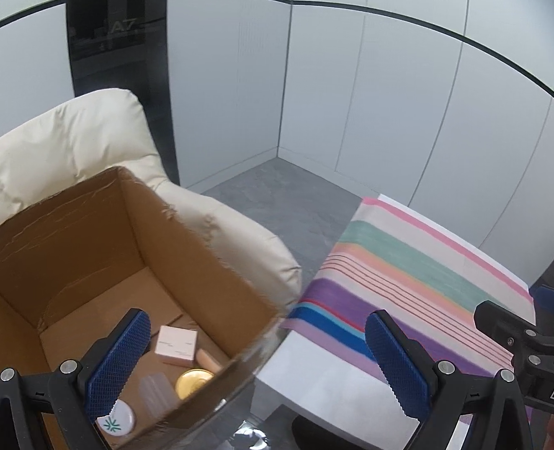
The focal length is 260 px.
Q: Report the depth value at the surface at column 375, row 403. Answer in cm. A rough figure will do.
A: about 27 centimeters
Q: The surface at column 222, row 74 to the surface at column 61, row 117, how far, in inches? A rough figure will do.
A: about 33 inches
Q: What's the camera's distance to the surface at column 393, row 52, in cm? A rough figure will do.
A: about 91 centimeters
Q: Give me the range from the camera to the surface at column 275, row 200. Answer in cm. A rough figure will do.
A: about 134 centimeters
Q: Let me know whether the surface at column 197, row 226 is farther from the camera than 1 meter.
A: no
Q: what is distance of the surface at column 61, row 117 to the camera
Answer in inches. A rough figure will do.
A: about 13 inches
